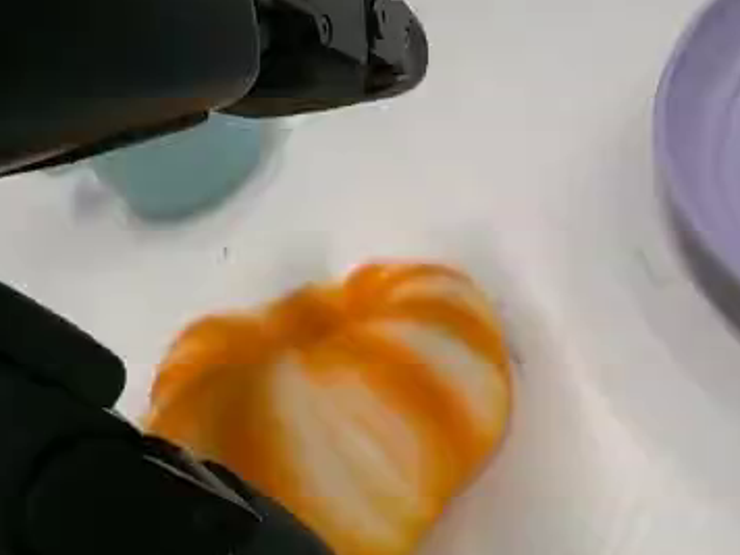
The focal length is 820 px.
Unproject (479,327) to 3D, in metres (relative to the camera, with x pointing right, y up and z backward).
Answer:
(0.028, -0.013, -0.218)

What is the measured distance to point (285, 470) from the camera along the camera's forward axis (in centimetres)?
18.5

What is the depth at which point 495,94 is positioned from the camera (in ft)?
1.036

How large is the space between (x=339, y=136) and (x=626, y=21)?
11.4 cm

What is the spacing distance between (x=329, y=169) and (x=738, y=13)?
0.146m

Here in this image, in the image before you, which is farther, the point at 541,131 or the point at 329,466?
the point at 541,131

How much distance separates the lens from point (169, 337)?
11.64 inches

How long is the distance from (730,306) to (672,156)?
0.043m

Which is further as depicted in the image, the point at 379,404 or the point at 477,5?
the point at 477,5

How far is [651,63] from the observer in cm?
29.7

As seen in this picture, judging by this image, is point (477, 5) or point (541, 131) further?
point (477, 5)

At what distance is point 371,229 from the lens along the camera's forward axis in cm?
29.4

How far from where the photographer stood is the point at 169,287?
0.314m

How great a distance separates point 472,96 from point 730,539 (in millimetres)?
187

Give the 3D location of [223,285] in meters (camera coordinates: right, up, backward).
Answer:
(-0.055, -0.003, -0.304)

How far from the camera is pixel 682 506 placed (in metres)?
0.197

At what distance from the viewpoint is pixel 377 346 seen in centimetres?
20.5

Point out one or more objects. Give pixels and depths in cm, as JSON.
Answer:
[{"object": "bread", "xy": [348, 398], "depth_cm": 19.5}]
